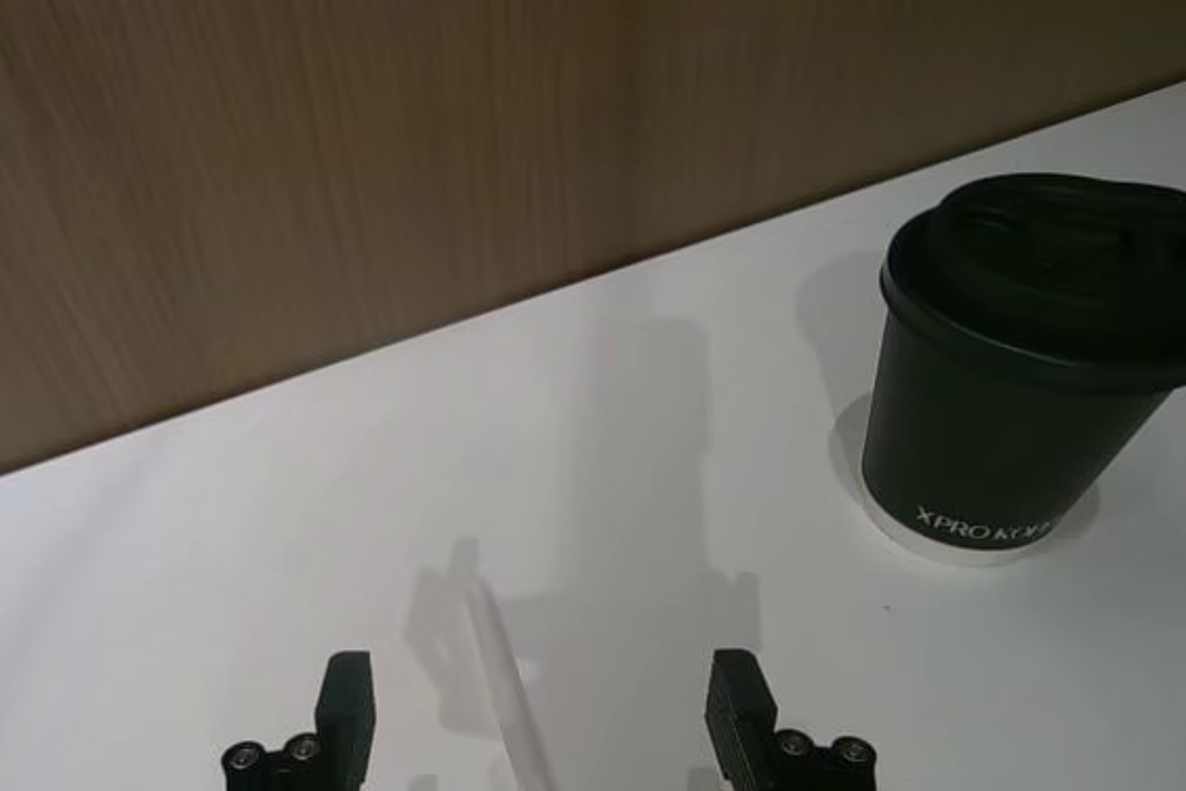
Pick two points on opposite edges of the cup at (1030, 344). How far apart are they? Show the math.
Actual size: about 12.0 cm
Edges: (1009, 557), (1048, 176)
Size in pixels = sqrt((1048 - 1009)^2 + (557 - 176)^2) = 383 px
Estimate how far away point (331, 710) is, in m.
0.16
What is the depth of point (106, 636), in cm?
29.2
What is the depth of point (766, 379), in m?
0.37
